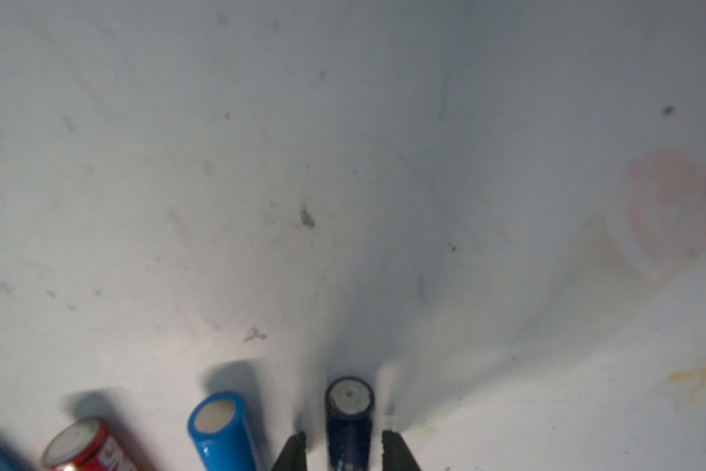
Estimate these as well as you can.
Measured left/right from the fingertips, the dark-blue battery near <349, 401> sits 0.003 m to the right.
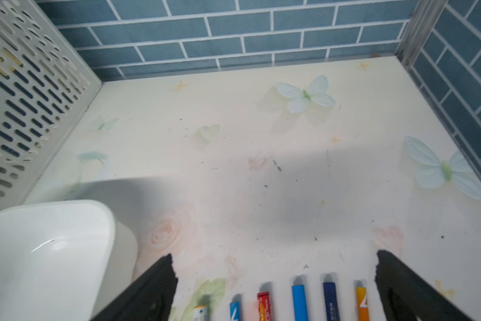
Measured left/right from the fingertips, the orange battery near <361, 291> sits 0.036 m to the right.
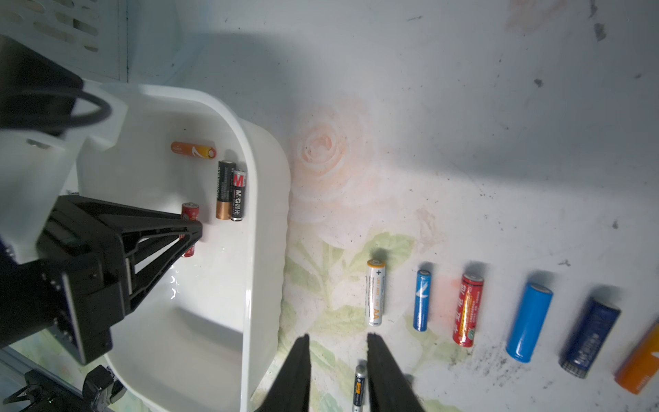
Measured left/right from the fingertips, the orange battery near <188, 149> sits 0.133 m to the left.
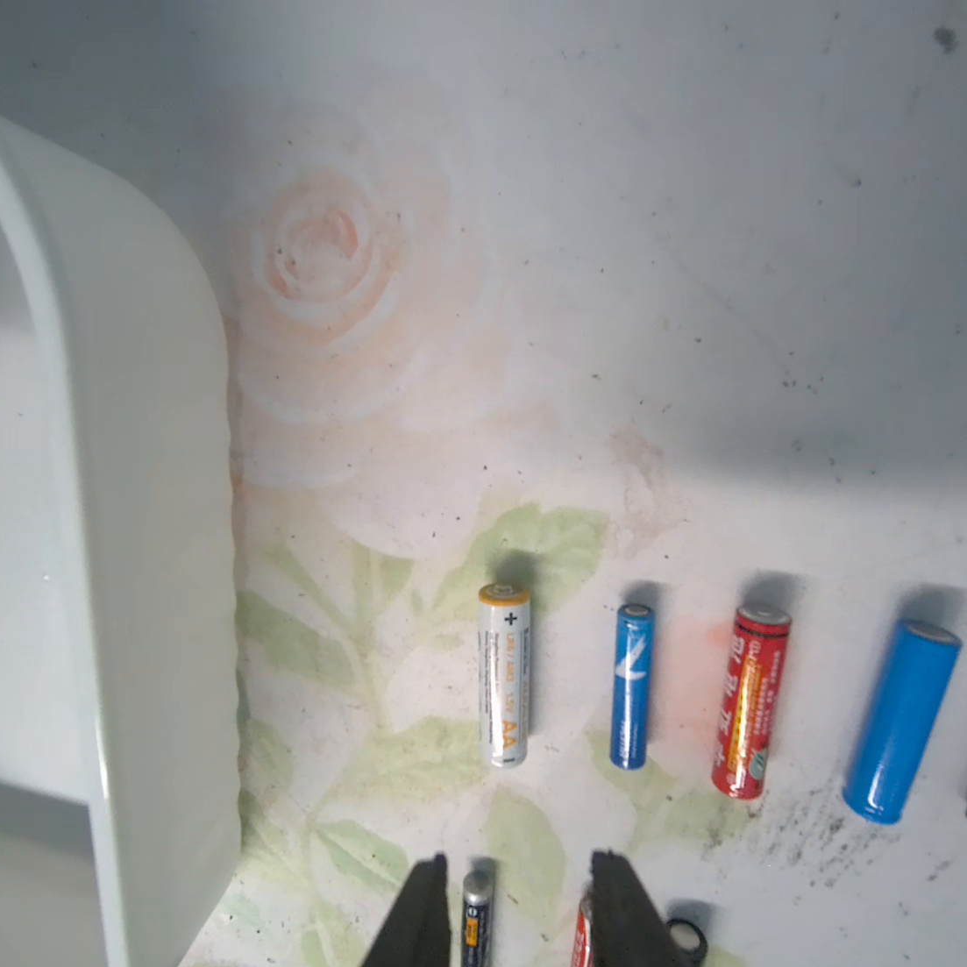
Measured left/right from the fingertips, the small silver-blue battery near <634, 629> sits 0.034 m to the right.
